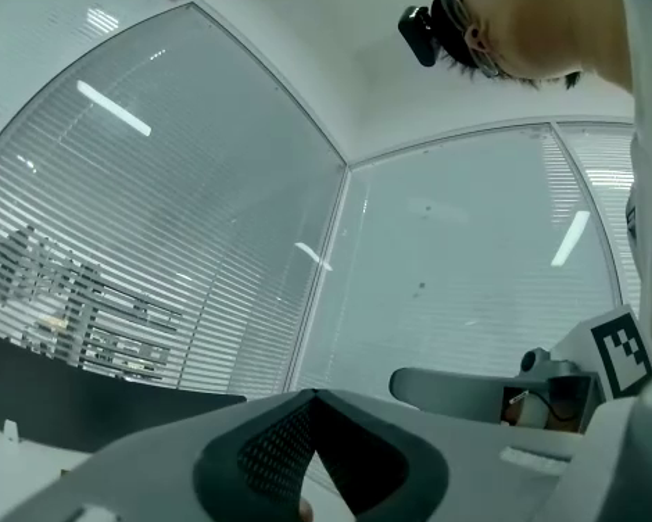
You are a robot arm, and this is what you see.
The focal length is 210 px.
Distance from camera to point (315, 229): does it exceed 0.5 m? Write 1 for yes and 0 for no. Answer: 1
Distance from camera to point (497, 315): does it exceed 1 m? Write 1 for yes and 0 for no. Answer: 0
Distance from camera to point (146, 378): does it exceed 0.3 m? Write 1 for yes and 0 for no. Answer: 1
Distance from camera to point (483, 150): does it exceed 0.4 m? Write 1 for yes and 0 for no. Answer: 1
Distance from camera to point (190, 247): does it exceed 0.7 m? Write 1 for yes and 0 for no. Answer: 0
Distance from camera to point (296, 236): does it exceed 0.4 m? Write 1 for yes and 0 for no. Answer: 1
